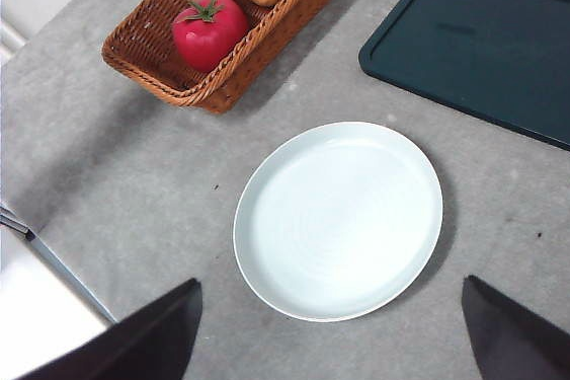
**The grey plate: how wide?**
18.4 centimeters

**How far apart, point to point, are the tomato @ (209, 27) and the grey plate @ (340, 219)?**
24.8 centimeters

